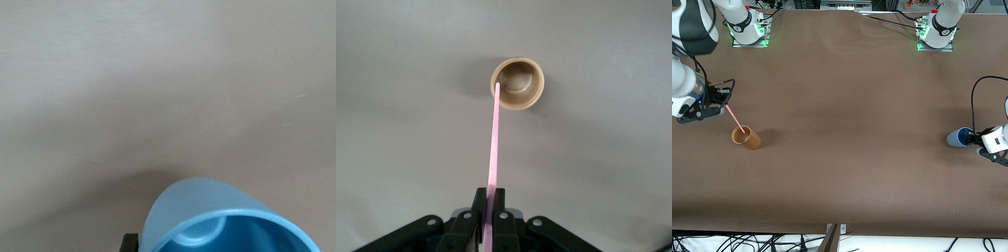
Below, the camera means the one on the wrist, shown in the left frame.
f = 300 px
[INFO] nearest to cam (the spot at pixel 325,117|the spot at pixel 64,99): spot at pixel 64,99
[INFO] the spot at pixel 331,70 → the spot at pixel 240,138 length (cm): 11
[INFO] the spot at pixel 316,200 depth (from camera) (cm): 32
[INFO] depth order the spot at pixel 331,70 vs the spot at pixel 47,135 - farther: spot at pixel 331,70
[INFO] the spot at pixel 232,174 camera distance (cm): 30
[INFO] camera range to the spot at pixel 240,138 (cm): 29
[INFO] straight-line distance the spot at pixel 316,200 to the spot at pixel 325,117 (cm): 9
[INFO] the spot at pixel 47,135–the spot at pixel 232,174 distance (cm): 18
